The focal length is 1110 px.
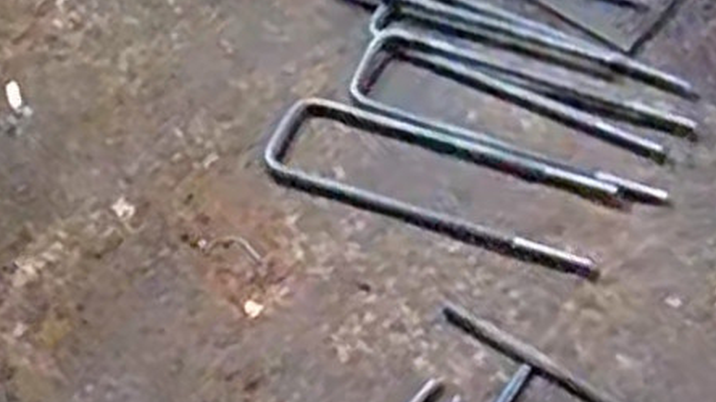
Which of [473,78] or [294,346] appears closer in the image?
[294,346]

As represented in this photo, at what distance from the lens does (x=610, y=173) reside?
1143mm

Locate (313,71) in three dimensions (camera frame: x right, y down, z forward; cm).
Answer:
(-5.0, -14.6, 125.4)

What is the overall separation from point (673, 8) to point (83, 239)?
0.706 m

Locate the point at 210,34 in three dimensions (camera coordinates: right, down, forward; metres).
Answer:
(-0.170, -0.193, 1.291)

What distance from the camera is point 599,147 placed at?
116.0 centimetres

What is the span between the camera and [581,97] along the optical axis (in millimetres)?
1197

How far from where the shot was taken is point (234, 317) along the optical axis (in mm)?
1078

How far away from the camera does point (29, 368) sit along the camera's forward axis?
1.083 m

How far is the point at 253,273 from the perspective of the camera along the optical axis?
1.115 m

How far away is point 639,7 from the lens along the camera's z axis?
125.6cm

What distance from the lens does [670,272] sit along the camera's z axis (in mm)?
1081

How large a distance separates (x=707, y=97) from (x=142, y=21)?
2.143ft

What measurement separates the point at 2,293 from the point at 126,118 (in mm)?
234

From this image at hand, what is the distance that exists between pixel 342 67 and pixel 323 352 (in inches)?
13.86

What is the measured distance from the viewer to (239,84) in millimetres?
1255

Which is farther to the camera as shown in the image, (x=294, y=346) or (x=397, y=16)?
(x=397, y=16)

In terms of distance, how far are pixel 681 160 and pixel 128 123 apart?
0.598 metres

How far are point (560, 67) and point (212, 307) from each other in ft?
1.528

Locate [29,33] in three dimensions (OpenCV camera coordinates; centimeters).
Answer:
(-38.2, -19.6, 131.6)
